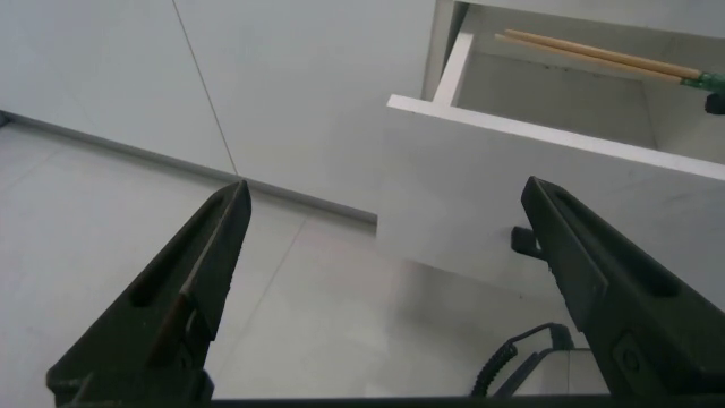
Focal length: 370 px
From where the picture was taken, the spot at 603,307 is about 9.0 cm away.
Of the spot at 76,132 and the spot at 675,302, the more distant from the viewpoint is the spot at 76,132.
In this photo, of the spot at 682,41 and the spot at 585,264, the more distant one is the spot at 682,41.
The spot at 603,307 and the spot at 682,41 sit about 64.7 cm from each other.
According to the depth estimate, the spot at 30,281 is 79.7 cm from the camera.
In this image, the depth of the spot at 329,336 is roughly 72.8 cm.
